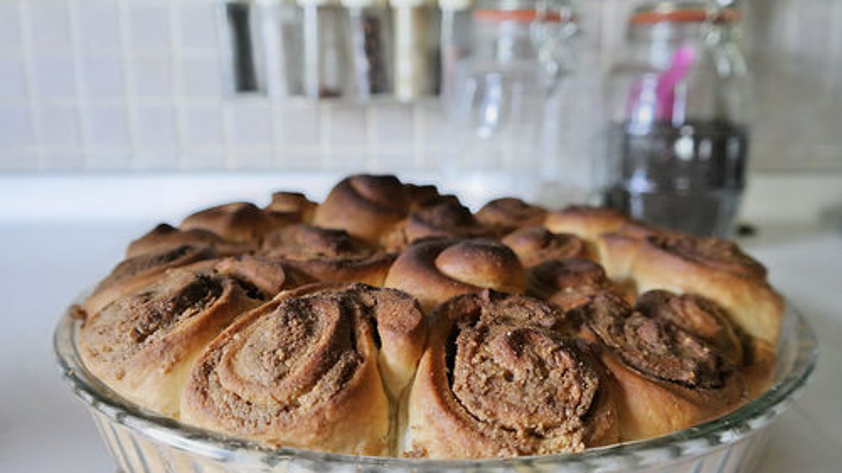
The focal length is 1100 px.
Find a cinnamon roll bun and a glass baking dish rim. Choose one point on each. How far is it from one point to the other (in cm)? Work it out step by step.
Cinnamon roll bun: pixel (310, 369), depth ≈ 36.2 cm
Glass baking dish rim: pixel (593, 460), depth ≈ 33.8 cm
Gap in the image plane ≈ 9.3 cm
Depth gap = 36.2 - 33.8 = 2.4 cm
Total distance = sqrt(gap in the image plane^2 + depth gap^2) = sqrt(9.3^2 + 2.4^2) = 9.6 cm
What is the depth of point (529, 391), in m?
0.361
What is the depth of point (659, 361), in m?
0.389
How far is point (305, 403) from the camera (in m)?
0.357
